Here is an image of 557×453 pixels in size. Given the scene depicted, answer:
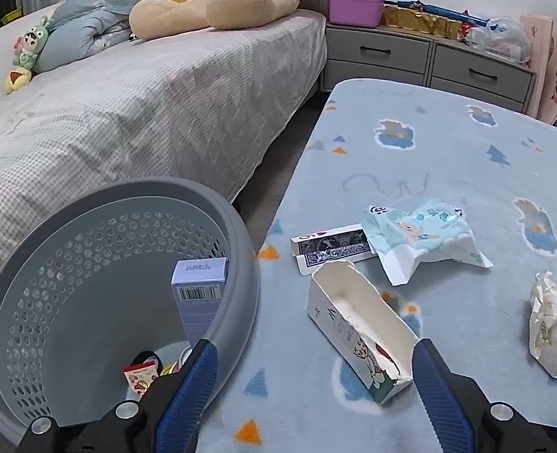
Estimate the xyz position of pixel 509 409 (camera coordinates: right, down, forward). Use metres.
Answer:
(0.060, 0.046, 0.058)

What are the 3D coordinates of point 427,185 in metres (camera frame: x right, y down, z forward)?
(0.152, -0.046, 0.306)

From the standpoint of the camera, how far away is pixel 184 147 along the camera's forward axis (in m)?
0.574

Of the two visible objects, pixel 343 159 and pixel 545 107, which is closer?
pixel 343 159

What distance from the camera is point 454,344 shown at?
0.179 m

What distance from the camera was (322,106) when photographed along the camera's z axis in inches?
59.98

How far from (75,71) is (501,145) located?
42.96 inches

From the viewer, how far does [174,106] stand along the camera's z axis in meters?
0.535

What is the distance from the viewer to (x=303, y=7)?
1239 millimetres

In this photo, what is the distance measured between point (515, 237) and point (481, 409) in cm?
25.6

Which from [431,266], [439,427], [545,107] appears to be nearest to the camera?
[439,427]

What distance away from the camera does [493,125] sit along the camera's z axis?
0.437 m

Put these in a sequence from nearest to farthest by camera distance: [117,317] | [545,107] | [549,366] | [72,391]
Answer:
[549,366], [72,391], [117,317], [545,107]

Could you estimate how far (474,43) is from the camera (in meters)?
1.068

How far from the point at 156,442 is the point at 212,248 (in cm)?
24.1

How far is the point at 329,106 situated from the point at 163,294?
0.352 m

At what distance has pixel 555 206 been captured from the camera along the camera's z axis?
0.924 feet

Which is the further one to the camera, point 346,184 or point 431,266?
point 346,184

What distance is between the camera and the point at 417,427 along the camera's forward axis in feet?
0.469

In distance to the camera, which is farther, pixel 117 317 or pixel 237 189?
pixel 237 189

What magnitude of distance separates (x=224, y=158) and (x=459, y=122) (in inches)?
19.75

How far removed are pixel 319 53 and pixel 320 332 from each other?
1.260 metres

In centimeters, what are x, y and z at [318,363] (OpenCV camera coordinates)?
(2.3, 8.2, 18.0)
